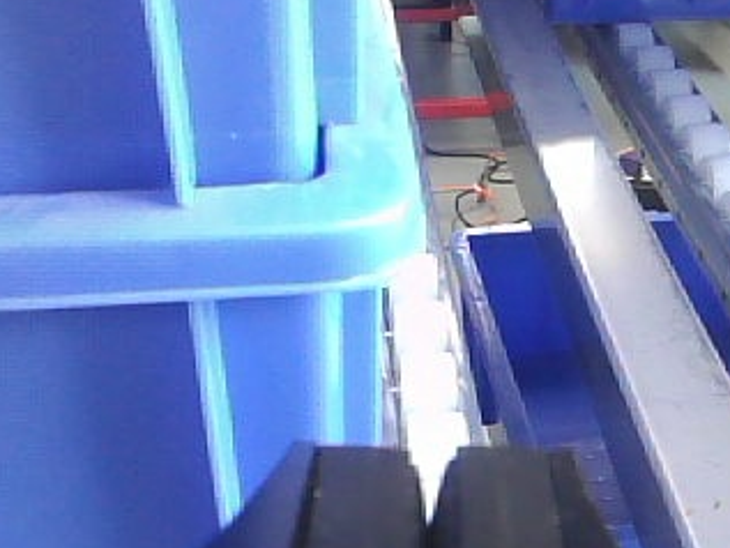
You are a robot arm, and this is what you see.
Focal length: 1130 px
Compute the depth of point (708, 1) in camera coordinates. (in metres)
0.668 m

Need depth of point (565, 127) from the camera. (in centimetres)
55.0 cm

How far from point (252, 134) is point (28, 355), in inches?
2.6 in

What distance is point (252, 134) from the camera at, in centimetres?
20.9 cm

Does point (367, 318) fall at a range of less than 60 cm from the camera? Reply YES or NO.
YES

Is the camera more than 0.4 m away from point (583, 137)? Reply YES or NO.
YES

